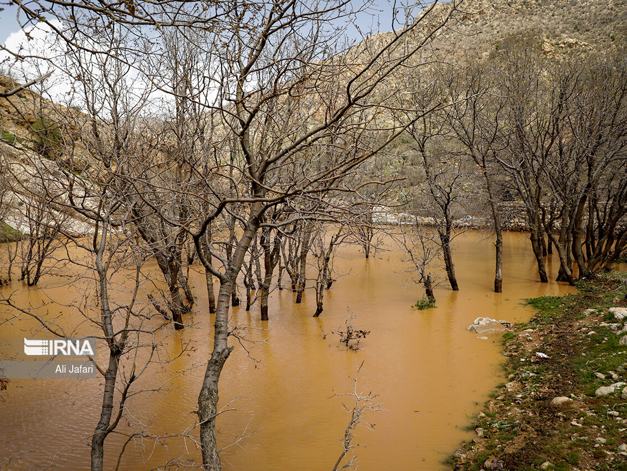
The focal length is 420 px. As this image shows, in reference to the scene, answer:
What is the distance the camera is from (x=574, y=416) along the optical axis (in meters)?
5.16

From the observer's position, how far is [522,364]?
755 centimetres

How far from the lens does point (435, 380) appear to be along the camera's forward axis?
7.64 metres

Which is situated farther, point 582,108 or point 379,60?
point 582,108

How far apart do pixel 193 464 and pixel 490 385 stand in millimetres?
4952

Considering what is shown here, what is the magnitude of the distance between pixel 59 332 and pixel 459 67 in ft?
40.3

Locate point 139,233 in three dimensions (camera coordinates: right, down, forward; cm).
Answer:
(-257, -3, 611)

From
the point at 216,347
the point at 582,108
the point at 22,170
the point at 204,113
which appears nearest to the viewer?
the point at 216,347

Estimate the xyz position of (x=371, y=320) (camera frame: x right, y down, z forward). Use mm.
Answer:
(1527, 2224, 10897)

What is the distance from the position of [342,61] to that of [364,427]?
515 cm

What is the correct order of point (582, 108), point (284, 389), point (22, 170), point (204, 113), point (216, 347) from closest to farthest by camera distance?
point (216, 347) < point (284, 389) < point (204, 113) < point (582, 108) < point (22, 170)

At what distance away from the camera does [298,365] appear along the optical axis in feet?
28.3

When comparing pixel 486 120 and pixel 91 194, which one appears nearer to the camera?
pixel 91 194

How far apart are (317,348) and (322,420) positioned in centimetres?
285

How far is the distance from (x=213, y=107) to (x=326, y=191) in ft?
4.15

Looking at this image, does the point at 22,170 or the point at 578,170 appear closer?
the point at 578,170

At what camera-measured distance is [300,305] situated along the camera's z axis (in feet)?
40.2

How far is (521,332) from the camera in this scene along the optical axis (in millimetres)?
9166

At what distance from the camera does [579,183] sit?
46.4ft

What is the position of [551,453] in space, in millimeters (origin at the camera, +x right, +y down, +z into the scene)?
(2598, 2377, 4570)

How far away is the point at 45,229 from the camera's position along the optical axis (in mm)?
8537

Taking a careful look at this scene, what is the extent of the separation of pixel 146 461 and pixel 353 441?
9.44 ft

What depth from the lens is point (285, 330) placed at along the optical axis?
10.5m
